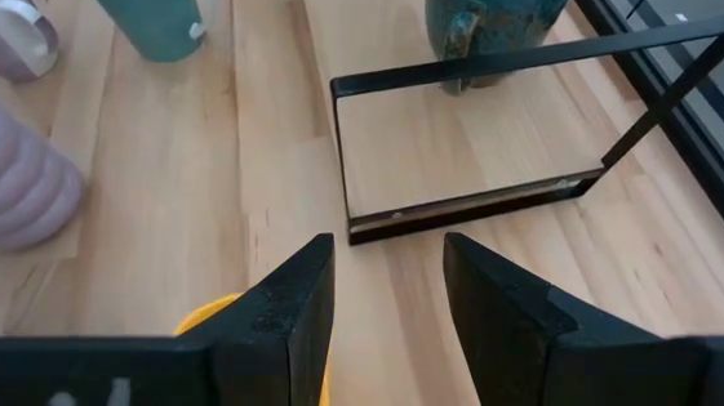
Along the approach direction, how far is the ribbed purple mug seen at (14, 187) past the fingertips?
About 7.1 in
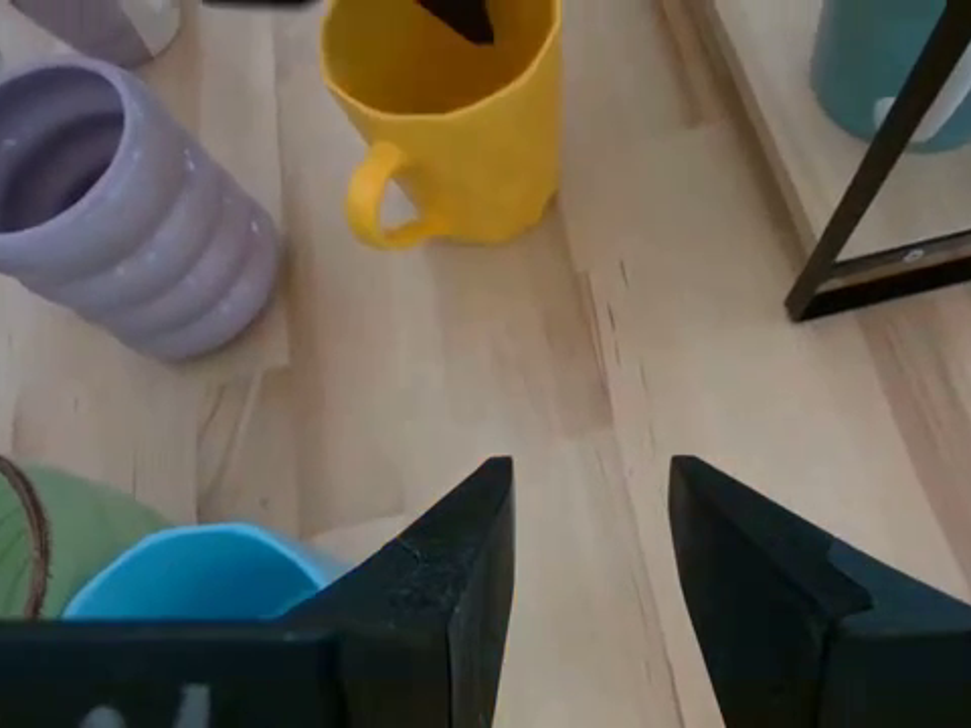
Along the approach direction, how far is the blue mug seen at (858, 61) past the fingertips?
About 6.4 in
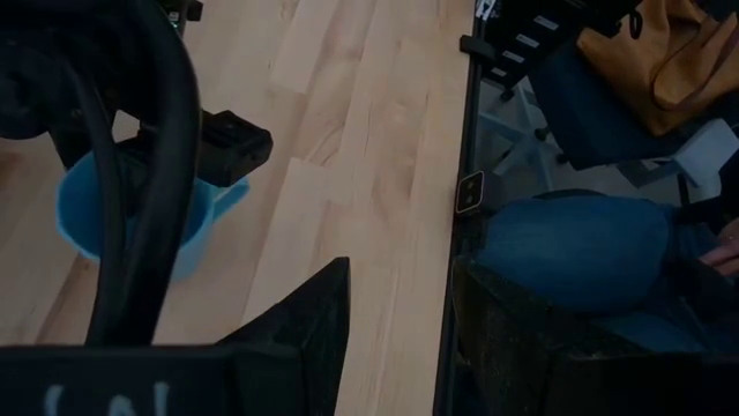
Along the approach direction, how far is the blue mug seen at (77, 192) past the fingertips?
About 4.9 in
